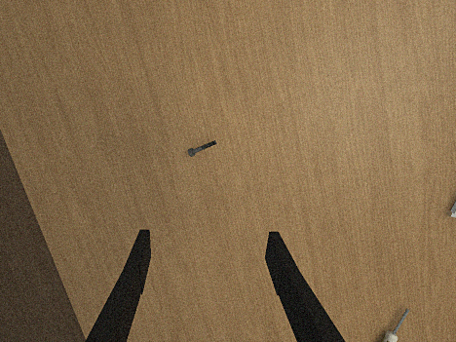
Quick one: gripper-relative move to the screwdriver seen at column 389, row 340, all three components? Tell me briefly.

24.9 cm right, 25.0 cm down and 8.6 cm forward.

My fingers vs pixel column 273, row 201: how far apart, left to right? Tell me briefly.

9.5 cm right, roughly.

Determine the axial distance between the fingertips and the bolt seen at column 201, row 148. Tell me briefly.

I'd say 18.4 cm.

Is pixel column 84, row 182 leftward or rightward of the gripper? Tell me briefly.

Left.

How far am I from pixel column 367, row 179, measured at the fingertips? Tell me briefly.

About 24.5 cm from pixel column 367, row 179.

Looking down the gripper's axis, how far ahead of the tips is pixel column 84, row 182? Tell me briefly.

23.2 cm ahead.

